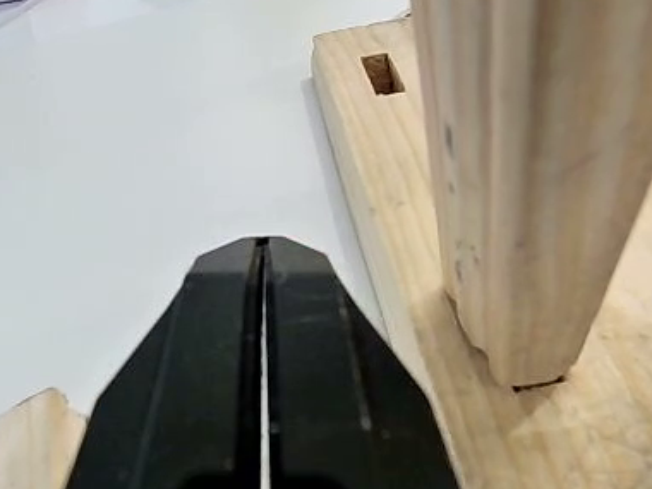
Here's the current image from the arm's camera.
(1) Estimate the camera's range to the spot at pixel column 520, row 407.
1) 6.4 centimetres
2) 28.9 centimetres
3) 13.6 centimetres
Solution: 3
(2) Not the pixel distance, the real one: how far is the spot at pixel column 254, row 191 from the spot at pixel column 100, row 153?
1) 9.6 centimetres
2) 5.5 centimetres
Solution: 1
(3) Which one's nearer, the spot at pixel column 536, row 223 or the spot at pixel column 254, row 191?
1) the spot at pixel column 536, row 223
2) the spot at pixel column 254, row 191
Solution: 1
